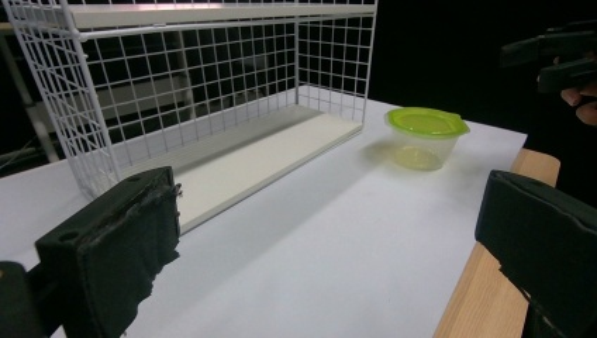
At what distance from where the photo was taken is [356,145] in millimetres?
490

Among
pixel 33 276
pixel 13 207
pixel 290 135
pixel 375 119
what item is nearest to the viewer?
pixel 33 276

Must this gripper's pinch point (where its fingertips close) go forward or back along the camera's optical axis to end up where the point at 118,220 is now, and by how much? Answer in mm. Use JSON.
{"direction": "back", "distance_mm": 49}

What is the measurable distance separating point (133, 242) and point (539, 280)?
95mm

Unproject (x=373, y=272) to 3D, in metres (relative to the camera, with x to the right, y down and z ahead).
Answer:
(0.066, 0.091, 0.270)

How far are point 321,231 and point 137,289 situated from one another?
0.254m

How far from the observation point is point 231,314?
23.2cm

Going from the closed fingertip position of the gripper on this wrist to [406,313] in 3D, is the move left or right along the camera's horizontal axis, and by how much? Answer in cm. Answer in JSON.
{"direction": "right", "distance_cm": 7.4}

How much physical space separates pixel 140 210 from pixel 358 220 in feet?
0.929

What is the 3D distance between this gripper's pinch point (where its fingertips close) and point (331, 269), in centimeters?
17.9

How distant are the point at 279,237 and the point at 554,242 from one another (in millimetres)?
256

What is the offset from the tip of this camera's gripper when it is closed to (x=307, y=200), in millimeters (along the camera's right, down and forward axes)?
(1, 29, 247)

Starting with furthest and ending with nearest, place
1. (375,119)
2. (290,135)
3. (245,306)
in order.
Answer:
1. (375,119)
2. (290,135)
3. (245,306)

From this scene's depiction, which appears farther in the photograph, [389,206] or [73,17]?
[389,206]

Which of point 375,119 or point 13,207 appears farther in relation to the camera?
point 375,119

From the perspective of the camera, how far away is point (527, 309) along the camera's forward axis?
0.784 ft

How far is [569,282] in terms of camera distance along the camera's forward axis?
65 mm

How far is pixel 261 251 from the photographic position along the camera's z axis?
0.950 ft

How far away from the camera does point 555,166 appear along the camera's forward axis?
46.8 centimetres

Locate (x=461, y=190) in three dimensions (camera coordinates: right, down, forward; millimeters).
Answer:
(205, 27, 383)

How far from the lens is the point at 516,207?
3.04 inches

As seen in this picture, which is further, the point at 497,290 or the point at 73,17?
the point at 497,290

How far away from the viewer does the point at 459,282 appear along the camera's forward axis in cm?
26.1

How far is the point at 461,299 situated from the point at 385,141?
0.300 meters

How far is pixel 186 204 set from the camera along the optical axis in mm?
330

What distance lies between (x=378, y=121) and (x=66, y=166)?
50.8 centimetres

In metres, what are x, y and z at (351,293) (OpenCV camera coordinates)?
(0.043, 0.102, 0.250)
